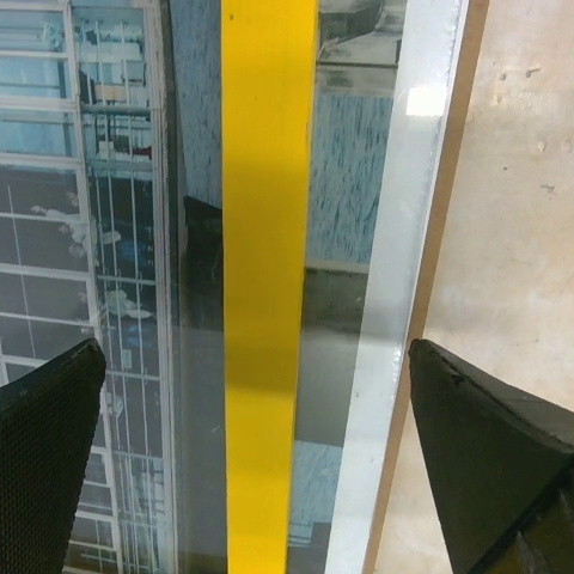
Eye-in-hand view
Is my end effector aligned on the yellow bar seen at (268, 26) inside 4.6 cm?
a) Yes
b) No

b)

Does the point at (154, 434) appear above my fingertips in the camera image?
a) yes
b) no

b)

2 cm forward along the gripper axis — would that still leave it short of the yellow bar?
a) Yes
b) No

a)

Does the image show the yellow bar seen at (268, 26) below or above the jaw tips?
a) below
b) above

b)

